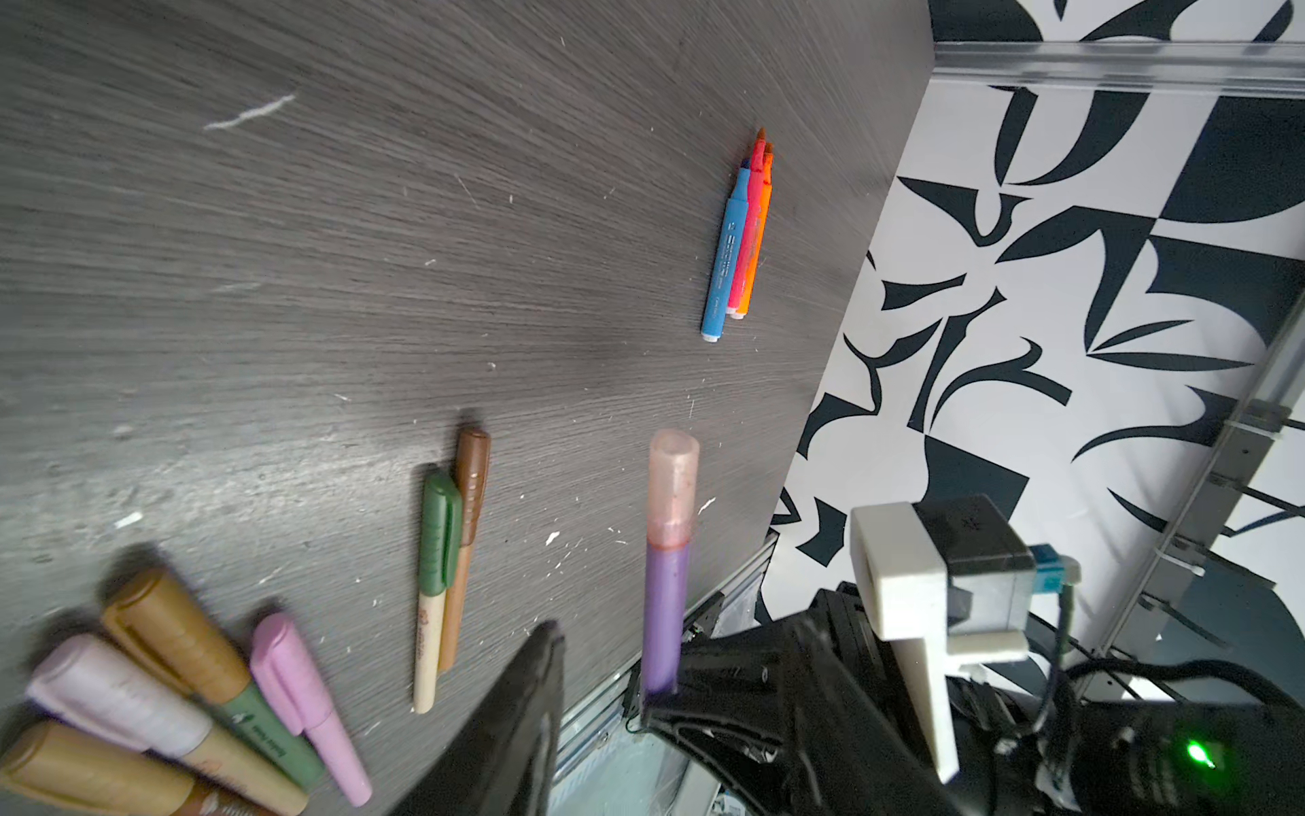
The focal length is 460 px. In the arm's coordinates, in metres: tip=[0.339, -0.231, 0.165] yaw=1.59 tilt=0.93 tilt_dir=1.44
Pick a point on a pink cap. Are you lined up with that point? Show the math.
Pink cap: pixel (283, 670)
Going straight down, the gripper lands at: (348, 397)
Offset right in the picture ≈ -0.058 m
Offset up in the picture ≈ -0.081 m
Picture right, in the arm's axes = (cos(yaw), sin(yaw)) = (cos(1.59), sin(1.59)) = (-0.019, 1.000)
Picture up, in the arm's axes = (-sin(yaw), cos(yaw)) = (-1.000, -0.019)
Move = offset right × picture right + offset up × picture up = -0.058 × (-0.019, 1.000) + (-0.081) × (-1.000, -0.019) = (0.082, -0.056) m
New position = tip + move = (0.339, -0.231) + (0.082, -0.056) = (0.421, -0.287) m
Distance to move = √(0.082² + (-0.056)²) = 0.099 m
Lined up (within 0.02 m)? 0.099 ≥ 0.02, so no
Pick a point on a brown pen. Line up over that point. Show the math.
Brown pen: pixel (473, 440)
Going straight down, the gripper lands at: (348, 397)
Offset right in the picture ≈ 0.035 m
Offset up in the picture ≈ -0.038 m
Picture right, in the arm's axes = (cos(yaw), sin(yaw)) = (cos(1.59), sin(1.59)) = (-0.019, 1.000)
Picture up, in the arm's axes = (-sin(yaw), cos(yaw)) = (-1.000, -0.019)
Move = offset right × picture right + offset up × picture up = 0.035 × (-0.019, 1.000) + (-0.038) × (-1.000, -0.019) = (0.037, 0.036) m
New position = tip + move = (0.339, -0.231) + (0.037, 0.036) = (0.376, -0.195) m
Distance to move = √(0.037² + 0.036²) = 0.052 m
Lined up already (within 0.02 m)? 0.052 ≥ 0.02, so no
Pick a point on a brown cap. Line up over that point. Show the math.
Brown cap: pixel (156, 621)
Going straight down, the gripper lands at: (348, 397)
Offset right in the picture ≈ -0.071 m
Offset up in the picture ≈ -0.035 m
Picture right, in the arm's axes = (cos(yaw), sin(yaw)) = (cos(1.59), sin(1.59)) = (-0.019, 1.000)
Picture up, in the arm's axes = (-sin(yaw), cos(yaw)) = (-1.000, -0.019)
Move = offset right × picture right + offset up × picture up = -0.071 × (-0.019, 1.000) + (-0.035) × (-1.000, -0.019) = (0.036, -0.070) m
New position = tip + move = (0.339, -0.231) + (0.036, -0.070) = (0.375, -0.301) m
Distance to move = √(0.036² + (-0.070)²) = 0.079 m
Lined up already (within 0.02 m)? 0.079 ≥ 0.02, so no
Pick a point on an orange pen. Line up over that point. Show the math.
Orange pen: pixel (745, 301)
Going straight down, the gripper lands at: (348, 397)
Offset right in the picture ≈ 0.275 m
Offset up in the picture ≈ -0.053 m, ignoring height (the point only appears above the landing spot because of the viewpoint)
Picture right, in the arm's axes = (cos(yaw), sin(yaw)) = (cos(1.59), sin(1.59)) = (-0.019, 1.000)
Picture up, in the arm's axes = (-sin(yaw), cos(yaw)) = (-1.000, -0.019)
Move = offset right × picture right + offset up × picture up = 0.275 × (-0.019, 1.000) + (-0.053) × (-1.000, -0.019) = (0.048, 0.276) m
New position = tip + move = (0.339, -0.231) + (0.048, 0.276) = (0.387, 0.045) m
Distance to move = √(0.048² + 0.276²) = 0.280 m
Lined up already (within 0.02 m)? 0.280 ≥ 0.02, so no
